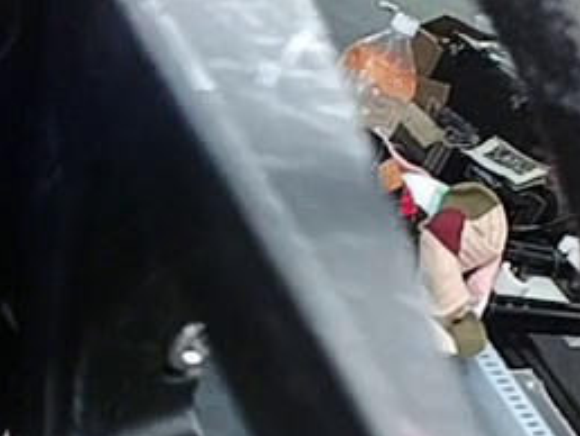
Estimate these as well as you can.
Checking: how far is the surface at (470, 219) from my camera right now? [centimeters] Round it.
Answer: About 73 centimeters.
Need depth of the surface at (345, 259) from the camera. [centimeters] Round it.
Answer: That's 5 centimeters.
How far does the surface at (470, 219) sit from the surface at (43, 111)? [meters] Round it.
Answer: approx 0.70 meters
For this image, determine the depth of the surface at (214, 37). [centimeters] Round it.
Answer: Around 5 centimeters.
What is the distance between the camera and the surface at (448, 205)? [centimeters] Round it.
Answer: It's roughly 75 centimeters from the lens.
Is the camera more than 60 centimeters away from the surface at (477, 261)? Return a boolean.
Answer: true
